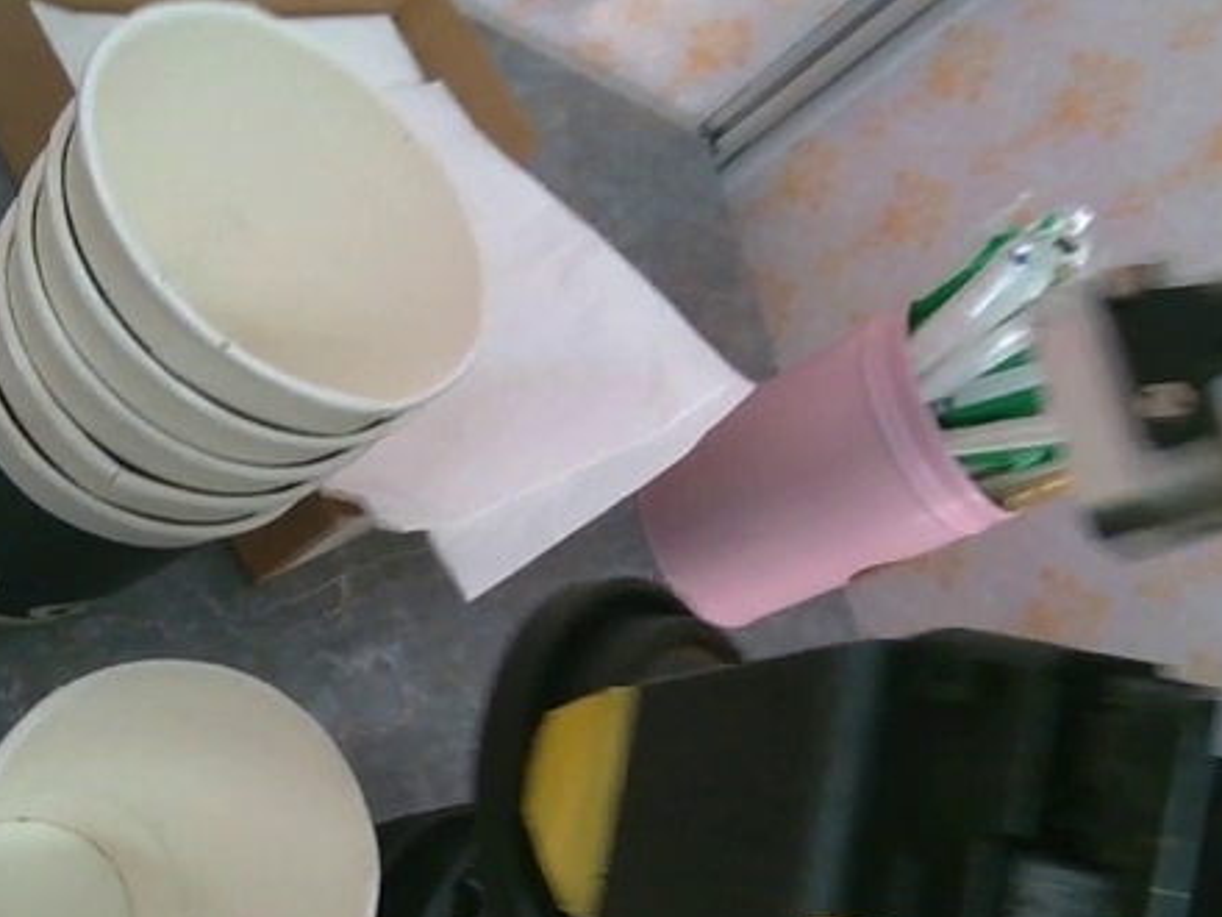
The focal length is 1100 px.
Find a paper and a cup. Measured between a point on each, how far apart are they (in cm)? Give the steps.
Paper: pixel (592, 387), depth: about 45.2 cm
Cup: pixel (826, 479), depth: about 48.3 cm
Offset across the image: about 10.9 cm
Depth offset = 48.3 - 45.2 = 3.1 cm
Distance = sqrt(offset across the image^2 + depth offset^2) = sqrt(10.9^2 + 3.1^2) = 11.3 cm
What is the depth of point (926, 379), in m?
0.456
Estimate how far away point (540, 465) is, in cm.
40.1
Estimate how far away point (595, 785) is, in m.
0.160
